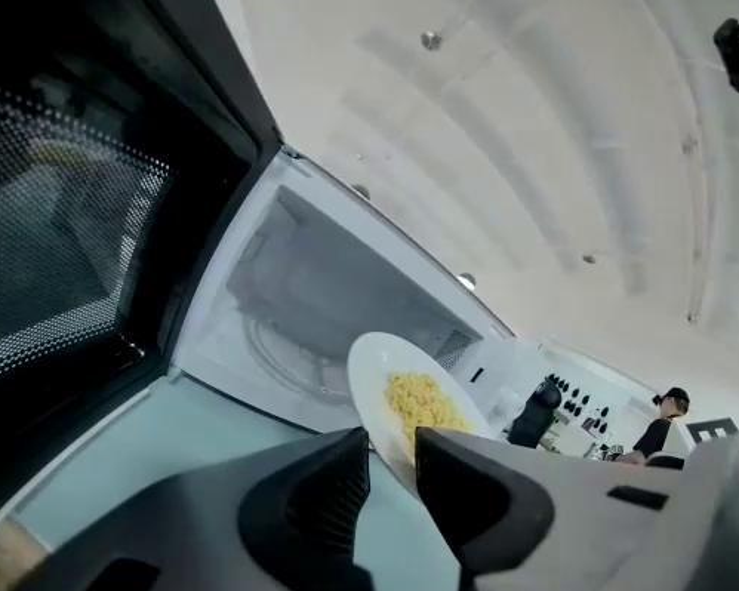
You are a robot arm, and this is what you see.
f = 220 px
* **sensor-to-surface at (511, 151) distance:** 259 centimetres
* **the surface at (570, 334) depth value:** 345 centimetres
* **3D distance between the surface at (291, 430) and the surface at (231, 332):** 14 centimetres
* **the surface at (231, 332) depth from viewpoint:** 27 centimetres
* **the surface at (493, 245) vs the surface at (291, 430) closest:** the surface at (291, 430)
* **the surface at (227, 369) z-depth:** 22 centimetres
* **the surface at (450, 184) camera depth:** 408 centimetres
